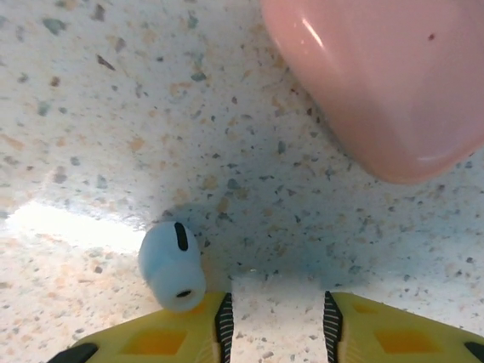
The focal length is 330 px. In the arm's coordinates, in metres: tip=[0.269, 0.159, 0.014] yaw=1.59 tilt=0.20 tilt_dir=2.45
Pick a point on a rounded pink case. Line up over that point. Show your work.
Rounded pink case: at (408, 71)
Going straight down, the gripper lands at: (275, 293)
Offset right in the image ≈ 0.023 m
Offset up in the image ≈ 0.063 m
Image right, in the arm's axes = (cos(yaw), sin(yaw)) = (cos(1.59), sin(1.59)) = (-0.019, 1.000)
Image up, in the arm's axes = (-sin(yaw), cos(yaw)) = (-1.000, -0.019)
Move = offset right * image right + offset up * image up = 0.023 * (-0.019, 1.000) + 0.063 * (-1.000, -0.019) = (-0.063, 0.022) m
Goal = tip + move = (0.269, 0.159) + (-0.063, 0.022) = (0.206, 0.181) m
Length of the move = sqrt((-0.063)^2 + 0.022^2) = 0.067 m
Already lined up (within 0.02 m)? 0.067 >= 0.02, so no
